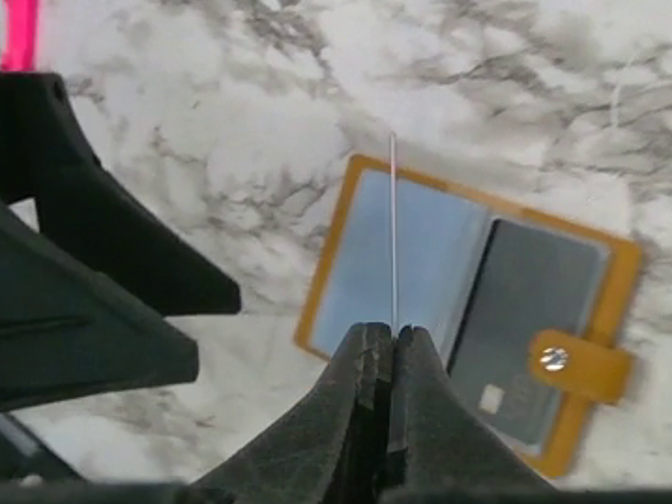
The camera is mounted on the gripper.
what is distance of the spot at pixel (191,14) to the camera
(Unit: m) around 0.516 m
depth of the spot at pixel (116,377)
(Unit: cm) around 26.0 cm
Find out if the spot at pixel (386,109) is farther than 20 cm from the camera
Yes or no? yes
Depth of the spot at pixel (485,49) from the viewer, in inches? around 15.0 in
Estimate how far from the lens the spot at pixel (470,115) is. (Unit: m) around 0.381 m
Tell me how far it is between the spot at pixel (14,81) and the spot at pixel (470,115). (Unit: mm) around 195 mm
